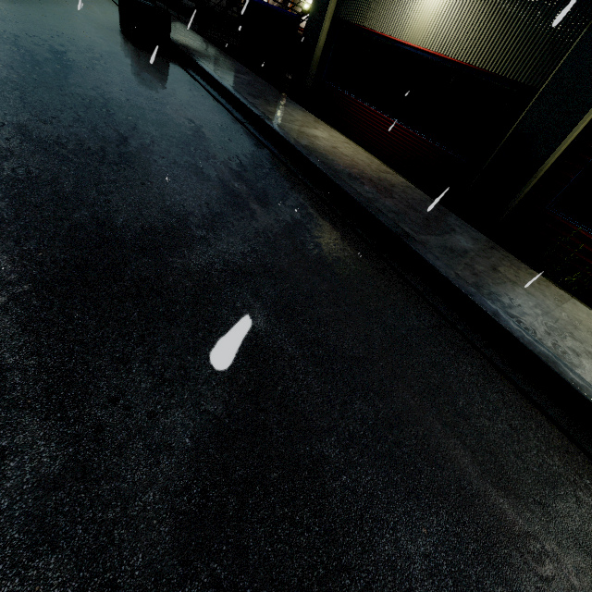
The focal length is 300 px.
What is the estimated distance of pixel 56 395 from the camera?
181cm

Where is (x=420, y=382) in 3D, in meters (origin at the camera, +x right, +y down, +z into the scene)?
(1.22, 0.85, 2.89)

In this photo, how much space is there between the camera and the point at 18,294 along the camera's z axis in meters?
2.19

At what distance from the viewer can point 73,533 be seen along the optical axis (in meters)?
1.42

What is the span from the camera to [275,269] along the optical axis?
11.3 ft

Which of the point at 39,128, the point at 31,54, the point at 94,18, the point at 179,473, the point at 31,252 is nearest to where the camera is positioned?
the point at 179,473

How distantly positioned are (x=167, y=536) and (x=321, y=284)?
2.62m

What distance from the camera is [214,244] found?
3404 mm

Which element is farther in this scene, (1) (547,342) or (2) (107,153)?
(2) (107,153)

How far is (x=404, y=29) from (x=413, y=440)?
9587 mm

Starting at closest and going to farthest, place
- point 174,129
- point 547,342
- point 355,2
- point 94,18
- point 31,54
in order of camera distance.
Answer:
point 547,342 < point 174,129 < point 31,54 < point 355,2 < point 94,18

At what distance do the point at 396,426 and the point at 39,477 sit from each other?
2.34 meters

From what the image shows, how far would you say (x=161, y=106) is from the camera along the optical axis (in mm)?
6234

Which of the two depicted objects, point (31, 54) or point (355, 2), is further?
point (355, 2)

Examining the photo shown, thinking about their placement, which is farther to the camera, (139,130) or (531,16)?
(531,16)

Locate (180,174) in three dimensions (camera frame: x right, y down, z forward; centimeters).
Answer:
(-170, -179, 436)

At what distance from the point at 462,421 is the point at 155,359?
2.69 meters

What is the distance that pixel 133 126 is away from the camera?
16.6 feet

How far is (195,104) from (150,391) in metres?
7.49

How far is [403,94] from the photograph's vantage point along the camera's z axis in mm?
7898

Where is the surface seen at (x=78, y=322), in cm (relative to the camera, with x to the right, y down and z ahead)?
(-161, 19, 219)

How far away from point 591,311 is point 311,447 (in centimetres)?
586

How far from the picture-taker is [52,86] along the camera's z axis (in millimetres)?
5137
